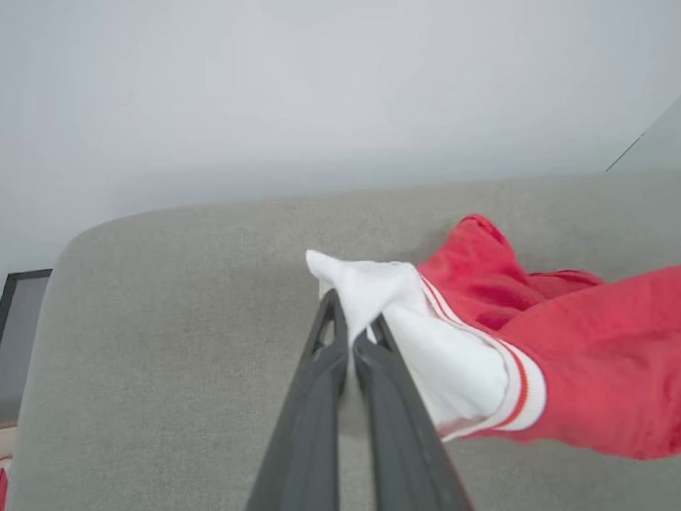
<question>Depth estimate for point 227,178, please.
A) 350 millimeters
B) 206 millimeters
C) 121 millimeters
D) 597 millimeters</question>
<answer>D) 597 millimeters</answer>
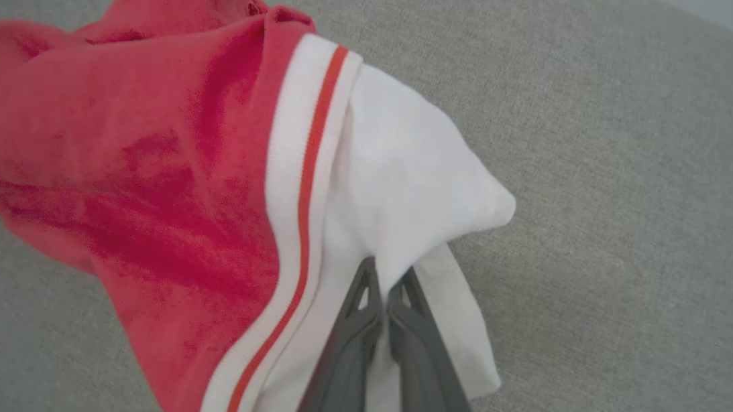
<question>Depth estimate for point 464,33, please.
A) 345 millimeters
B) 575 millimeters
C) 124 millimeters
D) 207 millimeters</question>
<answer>D) 207 millimeters</answer>
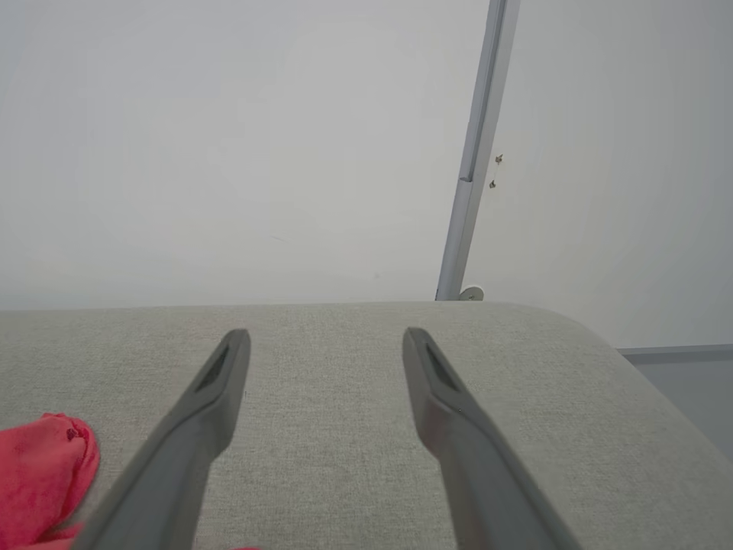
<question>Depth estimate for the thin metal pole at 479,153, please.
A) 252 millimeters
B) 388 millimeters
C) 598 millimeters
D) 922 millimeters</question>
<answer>C) 598 millimeters</answer>
